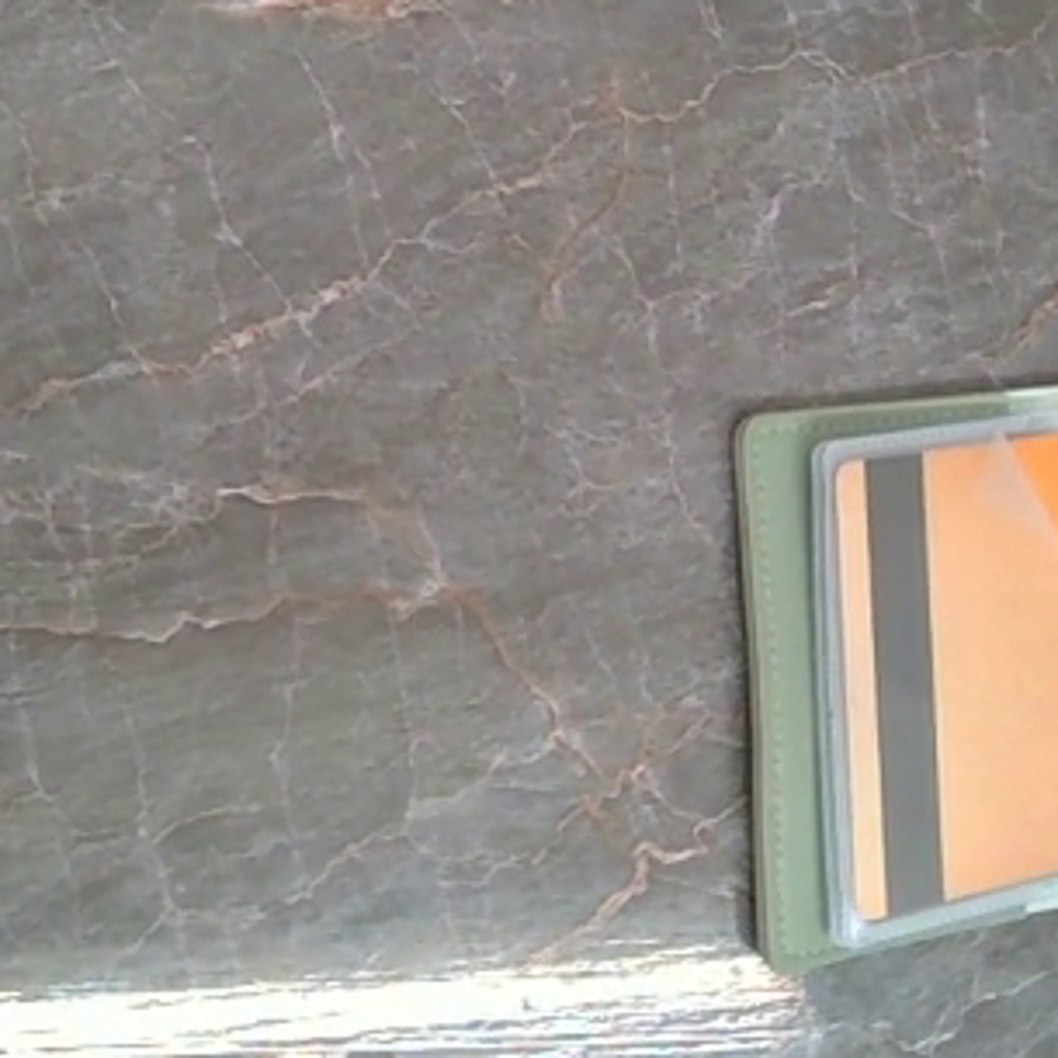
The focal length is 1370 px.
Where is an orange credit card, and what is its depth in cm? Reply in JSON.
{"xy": [955, 577], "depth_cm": 25.5}
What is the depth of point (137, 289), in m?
0.218
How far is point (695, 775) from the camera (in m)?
0.251
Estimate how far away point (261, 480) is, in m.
0.225
